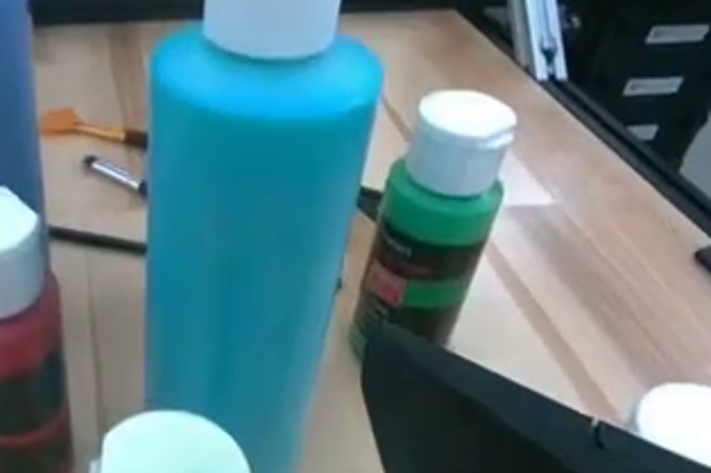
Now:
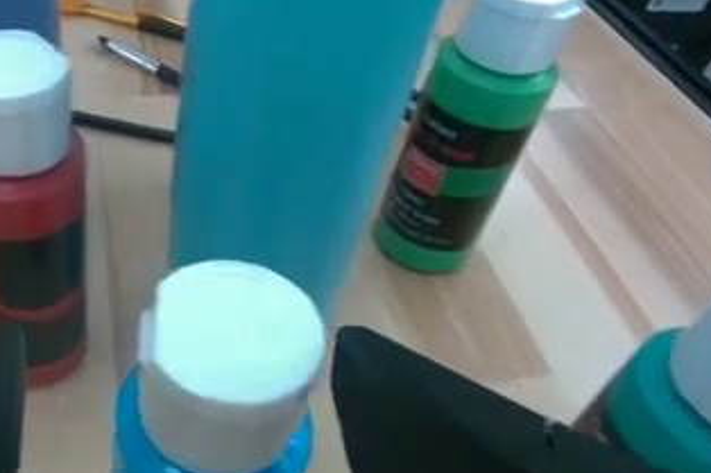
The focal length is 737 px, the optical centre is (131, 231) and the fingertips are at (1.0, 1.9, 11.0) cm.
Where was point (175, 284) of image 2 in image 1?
[121, 433]
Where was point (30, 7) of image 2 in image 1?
[8, 156]
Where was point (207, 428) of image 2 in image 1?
out of view
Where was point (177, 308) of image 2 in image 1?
[121, 458]
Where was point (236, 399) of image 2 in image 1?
out of view
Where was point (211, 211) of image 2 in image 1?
[178, 347]
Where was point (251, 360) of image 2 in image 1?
out of view
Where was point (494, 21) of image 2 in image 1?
[435, 150]
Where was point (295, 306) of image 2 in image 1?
[226, 454]
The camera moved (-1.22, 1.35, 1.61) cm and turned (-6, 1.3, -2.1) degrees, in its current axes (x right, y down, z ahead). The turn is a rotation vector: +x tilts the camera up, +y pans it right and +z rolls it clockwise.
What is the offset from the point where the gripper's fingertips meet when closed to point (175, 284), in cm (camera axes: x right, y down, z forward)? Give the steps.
In image 1: (121, 433)
Lens distortion: small
With the camera's turn undone = (121, 433) rotated by (6, -1.3, 2.1) degrees = (99, 351)
Parallax in x = 99 - 175 = -76 px
Pixels from centre = 99 - 131 = -32 px
Depth = (focal length * move right - pixels from centre * move ahead) / parallax = (737 * (-1.22) - (-32) * 1.61) / (-76) = (-899.14 - (-51.52)) / (-76) = -847.62 / (-76) = 11.2 cm
Right of the camera = (x - centre x) * depth / focal length = (175 - 131) * 11.2 / 737 = 0.7 cm
Down from the camera = (y - centre y) * depth / focal length = (284 - 231) * 11.2 / 737 = 0.8 cm
From the fingertips = (right, down, depth) - fingertips = (0.7, 0.8, 11.2) - (1.0, 1.9, 11.0) = (-0.3, -1.1, 0.2) cm
Between the fingers? maybe
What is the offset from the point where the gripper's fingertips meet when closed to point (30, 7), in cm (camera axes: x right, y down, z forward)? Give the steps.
In image 1: (8, 156)
Lens distortion: small
With the camera's turn undone = (8, 156) rotated by (6, -1.3, 2.1) degrees = (-7, 72)
Parallax in y = 72 - 7 = 65 px
Pixels from centre = 72 - 231 = -159 px
Depth = (focal length * move down - pixels from centre * move ahead) / parallax = (737 * 1.35 - (-159) * 1.61) / 65 = (994.95 - (-255.99)) / 65 = 1250.94 / 65 = 19.2 cm
Right of the camera = (x - centre x) * depth / focal length = (30 - 131) * 19.2 / 737 = -2.6 cm
Down from the camera = (y - centre y) * depth / focal length = (7 - 231) * 19.2 / 737 = -5.8 cm
From the fingertips = (right, down, depth) - fingertips = (-2.6, -5.8, 19.2) - (1.0, 1.9, 11.0) = (-3.6, -7.7, 8.2) cm
Between the fingers? no
